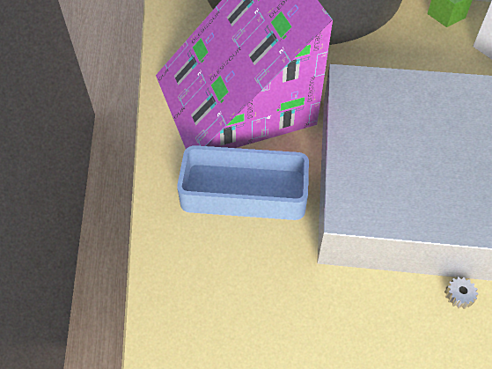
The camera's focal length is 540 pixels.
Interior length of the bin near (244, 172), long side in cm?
9.7

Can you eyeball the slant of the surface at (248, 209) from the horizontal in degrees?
90

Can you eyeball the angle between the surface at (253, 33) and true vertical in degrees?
47

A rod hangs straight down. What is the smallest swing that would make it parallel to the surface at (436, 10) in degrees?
0

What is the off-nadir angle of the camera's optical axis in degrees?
37

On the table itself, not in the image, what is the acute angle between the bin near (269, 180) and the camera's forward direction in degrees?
85

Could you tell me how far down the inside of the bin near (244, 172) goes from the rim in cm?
2.1

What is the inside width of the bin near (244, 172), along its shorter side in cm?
4.4

